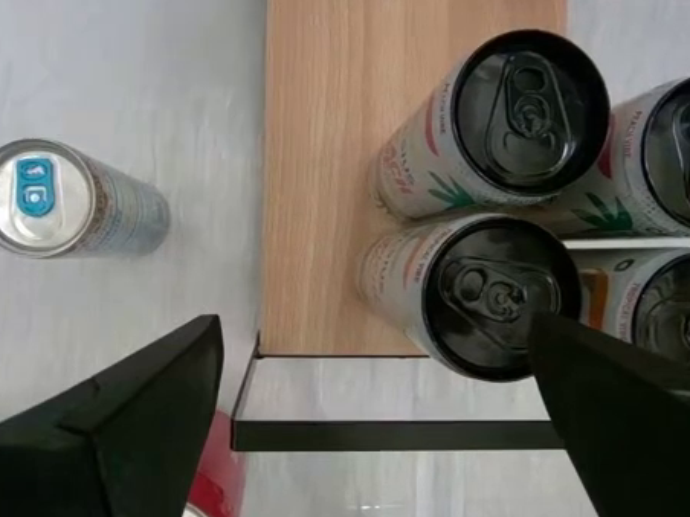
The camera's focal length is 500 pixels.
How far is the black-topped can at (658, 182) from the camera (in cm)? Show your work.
Actual size ≈ 5.1 cm
Edge pixels: (657, 87), (659, 235)
Size in the image = √((659 − 657)² + (235 − 87)²) = 148 px
Distance = focal length × actual size ÷ size in the image = 500 × 5.1 ÷ 148 = 17.2 cm
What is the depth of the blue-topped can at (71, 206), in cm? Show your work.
Actual size ≈ 4.7 cm
Edge pixels: (71, 148), (71, 255)
Size in the image = 255 − 148 = 107 px
Distance = focal length × actual size ÷ size in the image = 500 × 4.7 ÷ 107 = 22.0 cm
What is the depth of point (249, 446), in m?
0.174
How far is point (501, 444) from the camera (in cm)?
18.1
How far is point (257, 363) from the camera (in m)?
0.354
